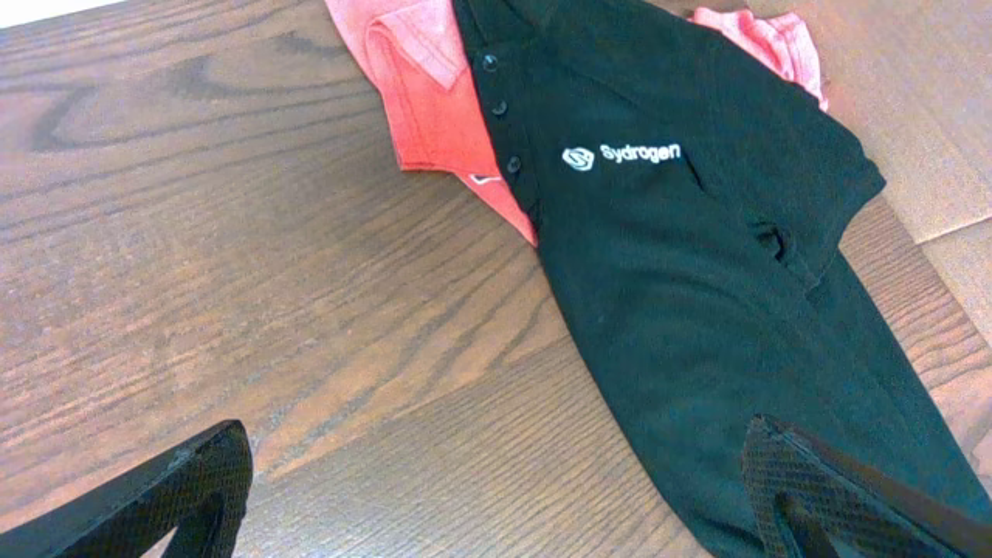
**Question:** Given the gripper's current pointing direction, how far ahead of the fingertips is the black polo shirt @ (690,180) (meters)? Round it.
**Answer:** approx. 0.28 m

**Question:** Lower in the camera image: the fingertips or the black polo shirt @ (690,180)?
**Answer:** the fingertips

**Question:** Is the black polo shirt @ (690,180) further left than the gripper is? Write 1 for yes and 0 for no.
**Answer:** 0

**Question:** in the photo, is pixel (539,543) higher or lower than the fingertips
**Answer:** lower

